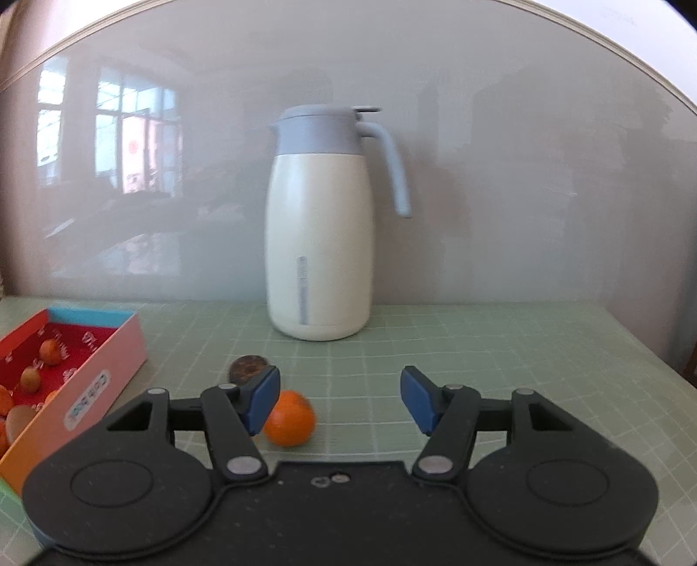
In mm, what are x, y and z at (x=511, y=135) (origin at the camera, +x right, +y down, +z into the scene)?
(268, -252, 412)

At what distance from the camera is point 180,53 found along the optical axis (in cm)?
36.5

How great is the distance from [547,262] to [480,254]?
0.14 meters

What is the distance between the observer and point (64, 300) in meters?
0.46

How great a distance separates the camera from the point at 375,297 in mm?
505

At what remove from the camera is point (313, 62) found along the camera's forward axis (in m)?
0.38

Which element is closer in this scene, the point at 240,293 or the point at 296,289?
the point at 296,289

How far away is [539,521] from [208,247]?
0.52 metres

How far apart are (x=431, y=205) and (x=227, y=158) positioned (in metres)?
0.31

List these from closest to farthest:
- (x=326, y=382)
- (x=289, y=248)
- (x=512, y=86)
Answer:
(x=326, y=382) < (x=289, y=248) < (x=512, y=86)

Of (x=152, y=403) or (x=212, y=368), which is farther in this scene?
(x=212, y=368)

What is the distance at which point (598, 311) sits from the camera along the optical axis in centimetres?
46.0

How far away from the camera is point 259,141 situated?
42.6 cm

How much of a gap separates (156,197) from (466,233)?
1.632ft

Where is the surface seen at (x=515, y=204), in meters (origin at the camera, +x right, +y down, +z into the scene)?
(0.281, -0.147, 0.451)

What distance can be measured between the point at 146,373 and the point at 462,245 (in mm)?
466

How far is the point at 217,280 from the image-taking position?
500 mm

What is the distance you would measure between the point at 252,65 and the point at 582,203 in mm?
590

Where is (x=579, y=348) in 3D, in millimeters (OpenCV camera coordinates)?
(327, 71, 352)

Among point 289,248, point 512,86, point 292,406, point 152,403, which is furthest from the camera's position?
point 512,86

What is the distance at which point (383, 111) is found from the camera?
0.41 meters

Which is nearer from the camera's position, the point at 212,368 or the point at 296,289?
the point at 212,368

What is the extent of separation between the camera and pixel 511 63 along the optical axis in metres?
0.37
